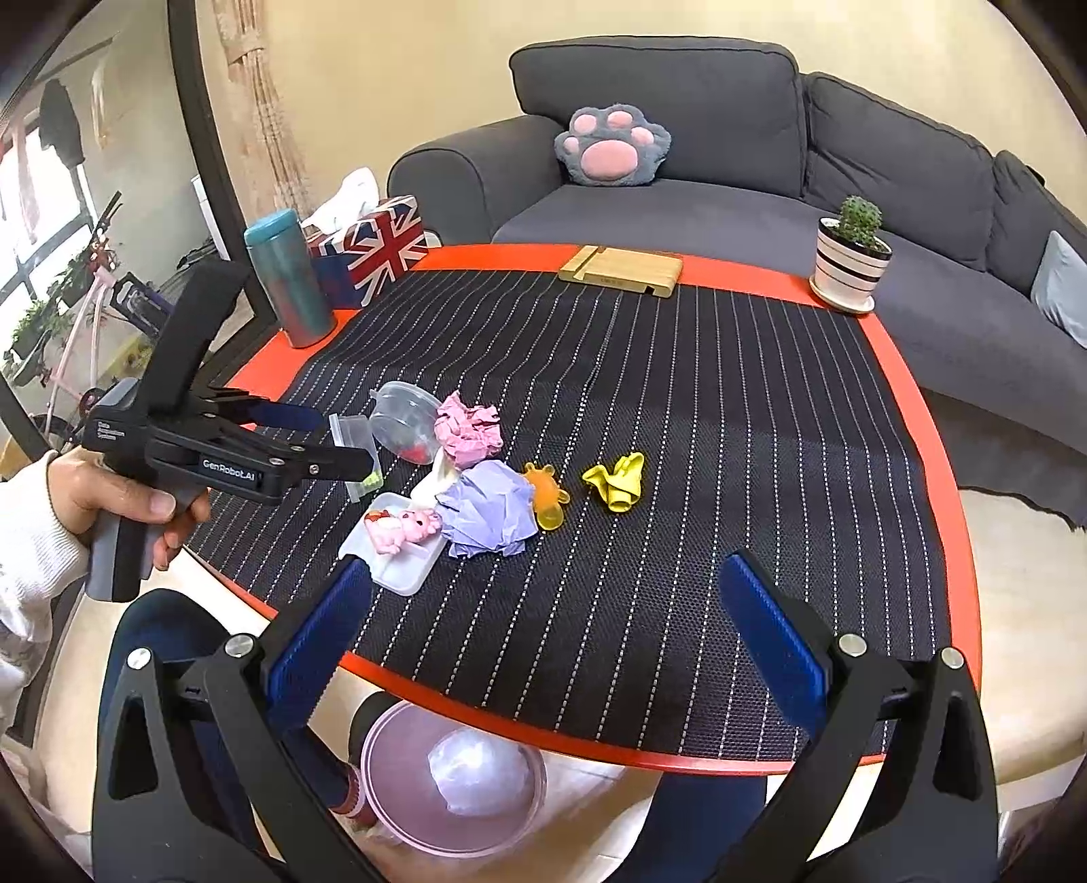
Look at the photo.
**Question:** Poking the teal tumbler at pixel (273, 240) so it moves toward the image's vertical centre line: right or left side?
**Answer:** left

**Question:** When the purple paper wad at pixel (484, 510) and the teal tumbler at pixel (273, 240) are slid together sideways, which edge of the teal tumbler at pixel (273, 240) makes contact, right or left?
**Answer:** right

